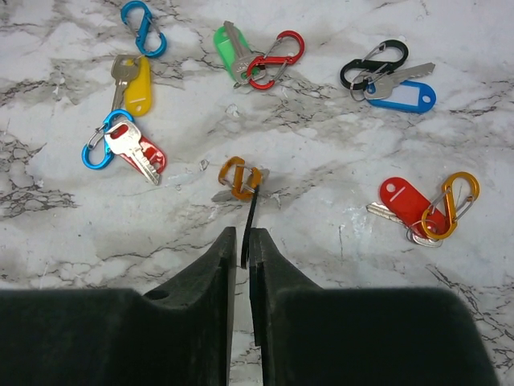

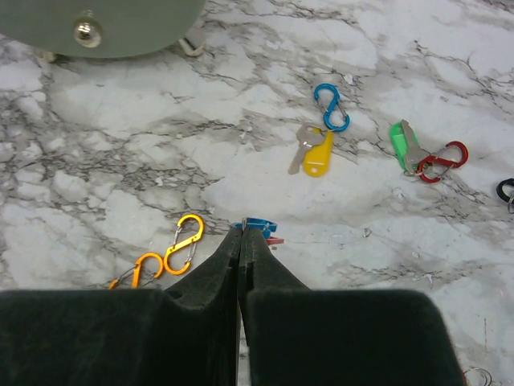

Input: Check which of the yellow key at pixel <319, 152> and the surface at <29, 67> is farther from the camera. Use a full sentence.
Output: Of the pair the yellow key at pixel <319, 152> and the surface at <29, 67>, the one farther out is the surface at <29, 67>.
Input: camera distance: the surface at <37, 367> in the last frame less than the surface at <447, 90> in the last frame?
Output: yes
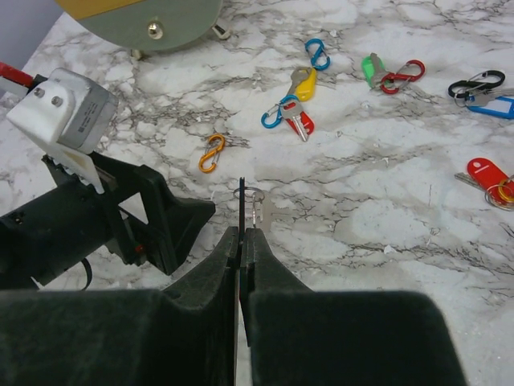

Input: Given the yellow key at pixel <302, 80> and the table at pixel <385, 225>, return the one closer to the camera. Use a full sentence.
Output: From the camera's viewpoint, the closer of the yellow key at pixel <302, 80> and the table at pixel <385, 225> is the table.
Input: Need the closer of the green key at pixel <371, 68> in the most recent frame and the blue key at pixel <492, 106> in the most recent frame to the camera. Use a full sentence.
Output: Comparing the green key at pixel <371, 68> in the most recent frame and the blue key at pixel <492, 106> in the most recent frame, the smaller distance from the camera belongs to the blue key.
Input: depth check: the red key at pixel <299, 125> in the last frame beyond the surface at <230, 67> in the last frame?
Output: no
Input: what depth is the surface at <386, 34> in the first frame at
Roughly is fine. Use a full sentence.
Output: The depth of the surface at <386, 34> in the first frame is 9 in.
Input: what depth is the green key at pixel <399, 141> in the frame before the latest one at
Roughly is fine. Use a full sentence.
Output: Measured from the camera, the green key at pixel <399, 141> in the frame before the latest one is 11 in away.
